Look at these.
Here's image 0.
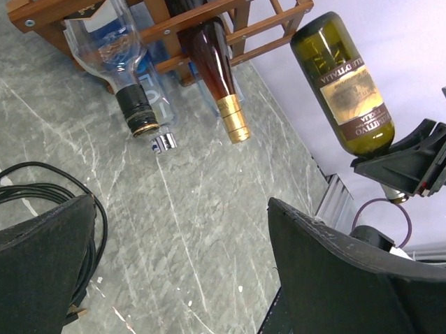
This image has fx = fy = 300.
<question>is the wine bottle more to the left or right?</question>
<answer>right</answer>
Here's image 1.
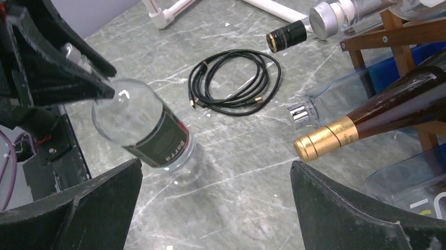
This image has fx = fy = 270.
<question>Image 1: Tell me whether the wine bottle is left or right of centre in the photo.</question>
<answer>left</answer>
